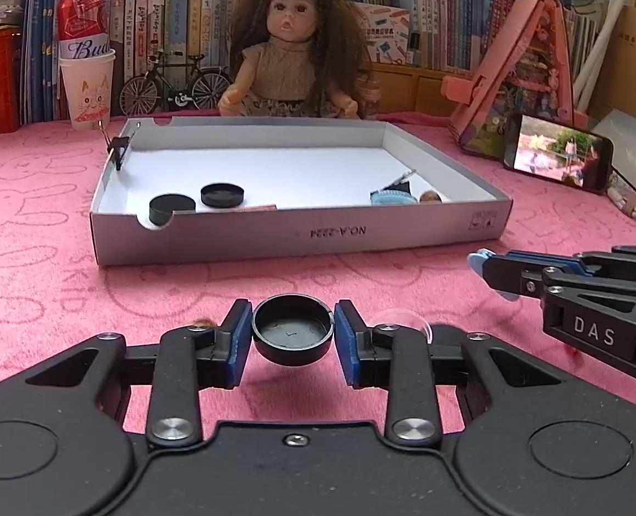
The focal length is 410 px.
[request] Compared with pixel 576,324, is pixel 245,36 farther from the camera?
[reply] Yes
[request] At what distance from the camera does pixel 238,6 appear? Report lengths in centimeters.
[reply] 45.9
[request] For the log: distance between pixel 245,36 and pixel 238,6? Report lengths in centimeters.
[reply] 4.2
[request] Tell me the distance from the camera to pixel 552,223. Report lengths in centimeters.
[reply] 36.1
[request] Verify: pixel 4,12 has smaller depth from the camera than pixel 91,407.
[reply] No
[request] Quick one: depth of pixel 419,178? Report lengths in centimeters.
[reply] 41.0
[request] how far pixel 576,324 from pixel 552,223
Report lengths in centimeters.
[reply] 26.5
